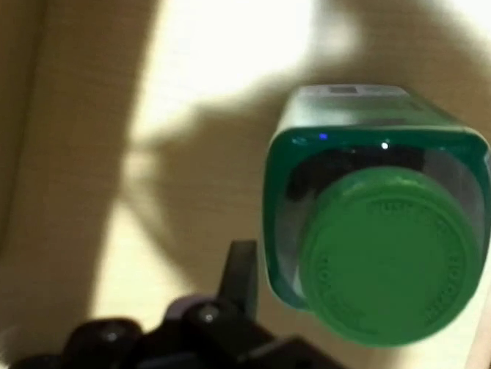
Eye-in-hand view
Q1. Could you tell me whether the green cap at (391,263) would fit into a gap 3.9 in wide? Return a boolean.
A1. true

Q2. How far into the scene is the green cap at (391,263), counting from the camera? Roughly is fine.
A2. ~17 cm

